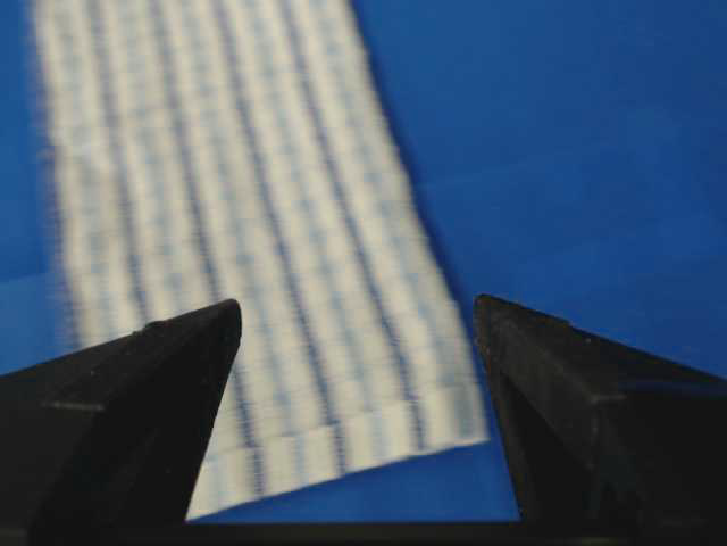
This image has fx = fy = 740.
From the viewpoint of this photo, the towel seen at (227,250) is 270mm away.
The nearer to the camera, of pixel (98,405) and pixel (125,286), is pixel (98,405).
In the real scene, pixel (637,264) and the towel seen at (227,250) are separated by 144mm, point to point.
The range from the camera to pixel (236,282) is 264mm.
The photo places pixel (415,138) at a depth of 281mm.
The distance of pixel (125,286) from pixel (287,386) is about 73mm.
